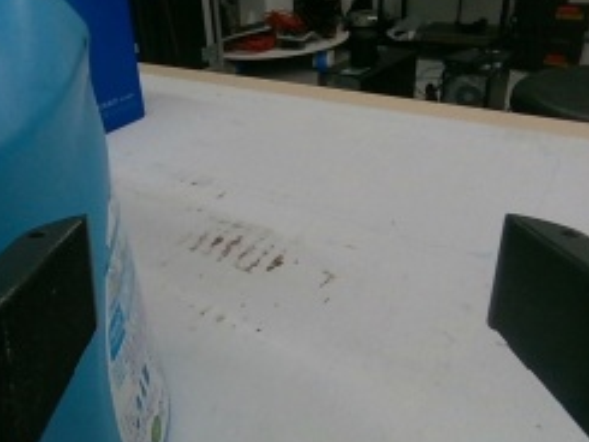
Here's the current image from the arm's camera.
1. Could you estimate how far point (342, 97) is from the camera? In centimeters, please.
60.0 centimeters
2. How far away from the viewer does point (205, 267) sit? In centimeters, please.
30.8 centimeters
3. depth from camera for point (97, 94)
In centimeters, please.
47.6 centimeters
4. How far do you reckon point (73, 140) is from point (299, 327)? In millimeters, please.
164 millimeters
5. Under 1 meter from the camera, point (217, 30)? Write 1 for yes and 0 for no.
0
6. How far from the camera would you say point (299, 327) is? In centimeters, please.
26.3 centimeters
